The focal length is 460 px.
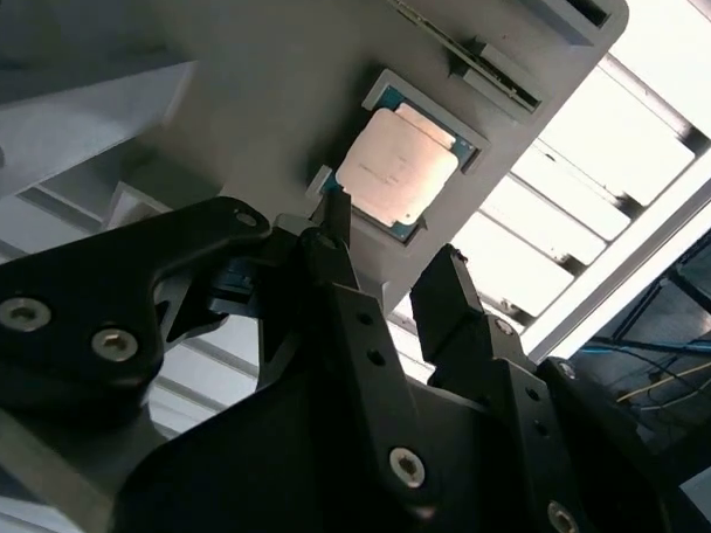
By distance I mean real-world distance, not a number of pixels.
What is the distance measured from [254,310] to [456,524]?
0.067 m

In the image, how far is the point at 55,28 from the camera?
7.51 inches

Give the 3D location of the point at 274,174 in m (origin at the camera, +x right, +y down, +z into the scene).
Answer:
(-0.038, -0.043, 0.218)

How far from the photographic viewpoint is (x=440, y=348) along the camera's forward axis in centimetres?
13.2

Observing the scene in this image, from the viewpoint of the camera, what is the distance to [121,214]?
19.3 centimetres

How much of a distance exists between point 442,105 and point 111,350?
0.176 metres

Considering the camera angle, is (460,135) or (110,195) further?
(110,195)

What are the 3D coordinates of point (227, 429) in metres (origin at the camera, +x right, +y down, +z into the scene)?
(-0.018, 0.023, 0.065)

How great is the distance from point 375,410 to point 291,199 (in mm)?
168

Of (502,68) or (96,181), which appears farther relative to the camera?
(96,181)

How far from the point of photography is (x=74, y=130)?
0.415 feet

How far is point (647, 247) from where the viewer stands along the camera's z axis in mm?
240

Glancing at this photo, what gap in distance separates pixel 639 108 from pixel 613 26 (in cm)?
5.5

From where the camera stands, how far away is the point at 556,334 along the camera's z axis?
267mm

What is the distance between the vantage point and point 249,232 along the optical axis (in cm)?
10.9

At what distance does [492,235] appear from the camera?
0.238 meters

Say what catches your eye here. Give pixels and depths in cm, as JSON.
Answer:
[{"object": "cpu", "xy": [398, 167], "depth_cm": 20.0}]
